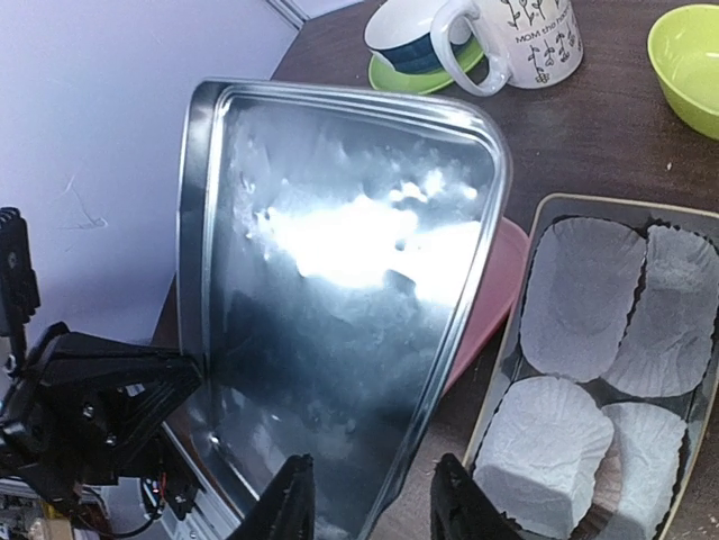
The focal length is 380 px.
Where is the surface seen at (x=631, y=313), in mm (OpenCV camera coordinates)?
(143, 24, 169)

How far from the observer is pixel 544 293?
0.710ft

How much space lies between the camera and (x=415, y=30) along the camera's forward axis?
29.6cm

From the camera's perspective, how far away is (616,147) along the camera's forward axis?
226mm

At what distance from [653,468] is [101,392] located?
29.7 centimetres

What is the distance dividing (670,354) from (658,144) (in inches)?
5.85

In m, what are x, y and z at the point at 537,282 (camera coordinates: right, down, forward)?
(0.103, 0.009, 0.213)

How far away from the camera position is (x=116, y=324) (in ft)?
1.767

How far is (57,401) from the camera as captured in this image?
0.127 m

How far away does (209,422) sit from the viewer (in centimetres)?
18.2

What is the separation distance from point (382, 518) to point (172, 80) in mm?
657

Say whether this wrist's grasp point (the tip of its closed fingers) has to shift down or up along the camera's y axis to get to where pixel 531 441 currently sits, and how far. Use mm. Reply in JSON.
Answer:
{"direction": "down", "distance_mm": 51}

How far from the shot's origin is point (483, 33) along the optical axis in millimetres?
240

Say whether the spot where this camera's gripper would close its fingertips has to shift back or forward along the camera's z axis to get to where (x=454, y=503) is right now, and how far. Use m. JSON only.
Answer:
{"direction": "back", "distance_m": 0.025}

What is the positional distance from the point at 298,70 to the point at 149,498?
0.689 m

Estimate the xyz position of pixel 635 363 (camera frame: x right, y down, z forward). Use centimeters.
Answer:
(15.3, 5.4, 17.4)

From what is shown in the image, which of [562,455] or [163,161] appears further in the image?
[163,161]

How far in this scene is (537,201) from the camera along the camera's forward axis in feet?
0.829

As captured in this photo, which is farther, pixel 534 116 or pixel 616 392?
pixel 534 116

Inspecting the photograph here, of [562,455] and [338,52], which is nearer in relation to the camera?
[562,455]

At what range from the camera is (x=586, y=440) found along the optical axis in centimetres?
17.4

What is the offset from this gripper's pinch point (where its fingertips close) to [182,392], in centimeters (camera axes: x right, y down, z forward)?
(-9.2, 0.7, 7.5)

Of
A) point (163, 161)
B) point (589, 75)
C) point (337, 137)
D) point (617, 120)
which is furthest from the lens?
point (163, 161)

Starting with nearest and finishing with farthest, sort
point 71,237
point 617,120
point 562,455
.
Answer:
point 562,455 < point 617,120 < point 71,237

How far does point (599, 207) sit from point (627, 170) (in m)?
0.055

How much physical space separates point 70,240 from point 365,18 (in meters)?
0.562

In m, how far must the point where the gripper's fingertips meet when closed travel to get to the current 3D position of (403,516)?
0.187
